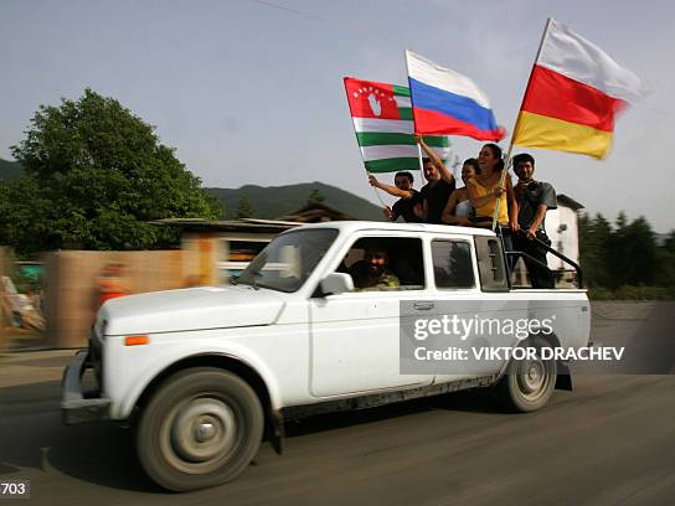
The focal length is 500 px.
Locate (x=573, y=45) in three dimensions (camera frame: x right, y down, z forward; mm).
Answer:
(2827, -2486, 6012)

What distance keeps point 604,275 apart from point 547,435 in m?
48.6

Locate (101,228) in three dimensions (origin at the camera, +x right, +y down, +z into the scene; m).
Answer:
(-15.67, -1.60, 32.93)

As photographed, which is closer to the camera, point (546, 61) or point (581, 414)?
point (581, 414)

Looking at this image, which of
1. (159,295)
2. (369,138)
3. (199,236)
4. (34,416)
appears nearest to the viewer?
(159,295)

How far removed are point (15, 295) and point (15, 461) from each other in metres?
8.26

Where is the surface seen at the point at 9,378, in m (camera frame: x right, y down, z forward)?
(-4.09, 1.57, 6.17)

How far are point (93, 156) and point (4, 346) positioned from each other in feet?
110

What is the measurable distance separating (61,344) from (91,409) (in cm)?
623

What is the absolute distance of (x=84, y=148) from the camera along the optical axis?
36.9m

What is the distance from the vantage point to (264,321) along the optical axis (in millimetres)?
3509

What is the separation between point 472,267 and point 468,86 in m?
3.72

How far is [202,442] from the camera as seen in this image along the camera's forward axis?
3300mm

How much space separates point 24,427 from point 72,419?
1949 mm

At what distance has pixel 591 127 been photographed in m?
5.99

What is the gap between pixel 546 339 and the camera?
16.7 feet

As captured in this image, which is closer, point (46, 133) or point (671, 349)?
point (671, 349)

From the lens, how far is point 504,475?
3.52 meters

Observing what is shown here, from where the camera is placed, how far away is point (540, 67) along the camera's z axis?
5921 millimetres

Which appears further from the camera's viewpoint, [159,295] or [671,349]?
[671,349]

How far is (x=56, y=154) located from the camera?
1439 inches

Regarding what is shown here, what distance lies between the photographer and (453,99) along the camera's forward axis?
7.12 m

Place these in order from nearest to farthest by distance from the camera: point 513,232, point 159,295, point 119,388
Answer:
point 119,388
point 159,295
point 513,232
